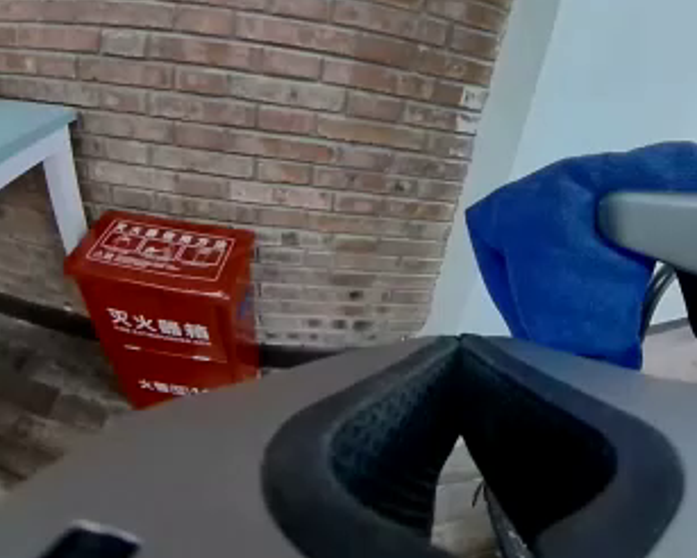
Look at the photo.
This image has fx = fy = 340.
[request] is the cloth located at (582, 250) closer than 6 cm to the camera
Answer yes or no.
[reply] No.
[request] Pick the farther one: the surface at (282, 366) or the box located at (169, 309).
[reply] the surface at (282, 366)
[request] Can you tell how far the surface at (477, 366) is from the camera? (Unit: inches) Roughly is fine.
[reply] Roughly 4 in from the viewpoint.
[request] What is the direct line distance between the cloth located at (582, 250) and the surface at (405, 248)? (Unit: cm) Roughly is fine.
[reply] ~79 cm
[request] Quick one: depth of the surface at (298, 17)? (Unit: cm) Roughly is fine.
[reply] Roughly 54 cm.
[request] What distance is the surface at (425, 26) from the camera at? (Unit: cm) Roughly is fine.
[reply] The depth is 54 cm.
